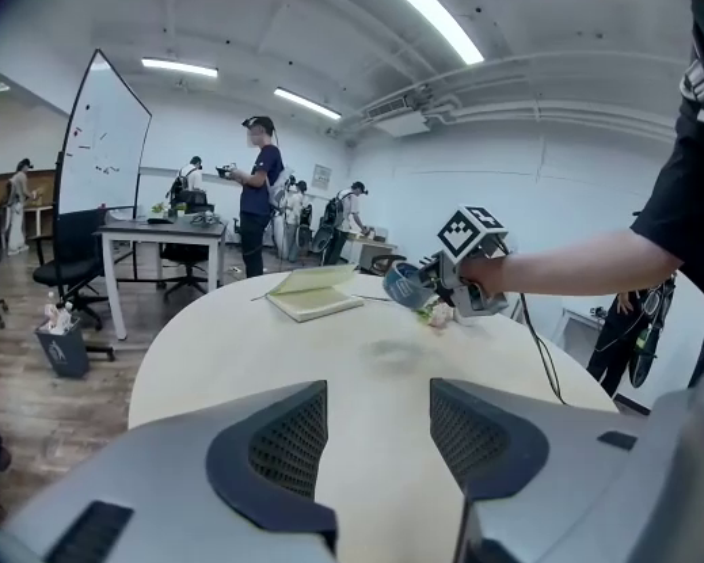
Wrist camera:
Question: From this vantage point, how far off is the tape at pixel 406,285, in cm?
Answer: The camera is 33.9 centimeters from the tape at pixel 406,285.

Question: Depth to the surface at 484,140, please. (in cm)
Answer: Close to 236.5 centimeters.

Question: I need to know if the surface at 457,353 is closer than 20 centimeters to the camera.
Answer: no

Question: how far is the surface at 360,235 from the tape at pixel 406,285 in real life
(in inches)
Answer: It comes to 135.4 inches.

